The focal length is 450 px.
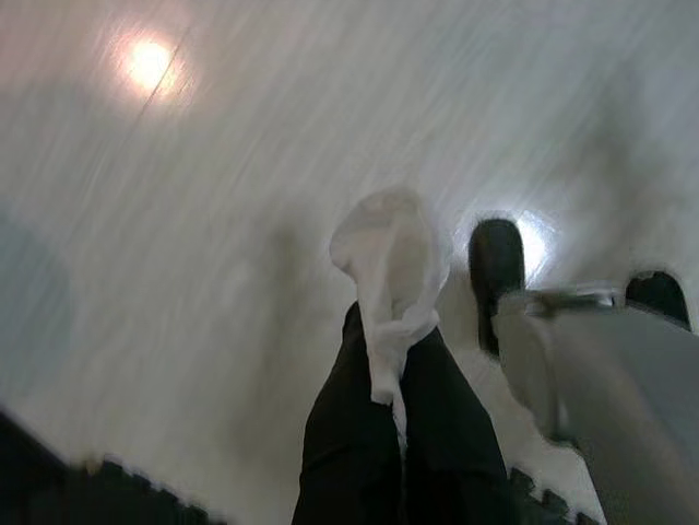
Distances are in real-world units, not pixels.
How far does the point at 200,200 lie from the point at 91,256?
0.197 metres

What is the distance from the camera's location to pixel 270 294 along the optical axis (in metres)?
0.628

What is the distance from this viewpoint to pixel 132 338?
66.2 centimetres

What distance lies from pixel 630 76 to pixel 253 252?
547 millimetres

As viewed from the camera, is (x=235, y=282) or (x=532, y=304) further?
(x=235, y=282)

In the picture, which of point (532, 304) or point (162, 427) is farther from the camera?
point (162, 427)

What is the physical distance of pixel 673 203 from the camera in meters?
0.574

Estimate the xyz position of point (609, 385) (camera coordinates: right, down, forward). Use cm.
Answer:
(12.8, 6.1, 22.1)

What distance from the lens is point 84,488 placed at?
62.1 centimetres

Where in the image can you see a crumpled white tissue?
(392, 263)

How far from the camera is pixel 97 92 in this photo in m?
0.647

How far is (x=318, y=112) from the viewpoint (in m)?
0.591

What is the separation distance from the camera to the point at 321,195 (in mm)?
605

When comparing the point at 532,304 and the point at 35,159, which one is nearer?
the point at 532,304

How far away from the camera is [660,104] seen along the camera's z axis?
0.568 m

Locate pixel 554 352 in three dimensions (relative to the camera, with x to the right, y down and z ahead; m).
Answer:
(0.118, 0.052, 0.261)

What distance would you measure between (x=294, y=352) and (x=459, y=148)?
1.175 feet

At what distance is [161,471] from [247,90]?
0.570 meters
